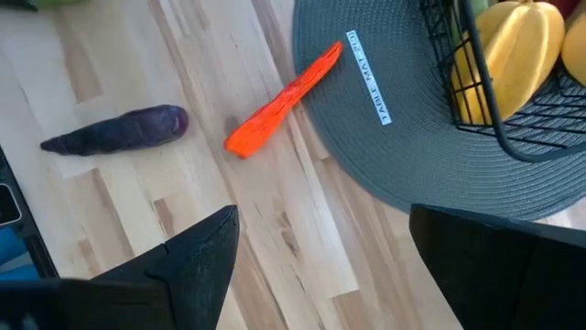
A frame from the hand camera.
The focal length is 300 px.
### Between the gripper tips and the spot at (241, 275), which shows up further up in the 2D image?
the gripper tips

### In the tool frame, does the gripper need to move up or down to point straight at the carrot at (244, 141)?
down

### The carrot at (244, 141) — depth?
roughly 28.3 cm

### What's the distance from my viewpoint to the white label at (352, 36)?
roughly 29.4 cm

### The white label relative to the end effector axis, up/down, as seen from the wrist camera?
7.2 cm up

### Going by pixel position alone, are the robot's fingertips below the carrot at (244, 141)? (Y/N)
Y

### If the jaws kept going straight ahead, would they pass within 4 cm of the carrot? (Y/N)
N

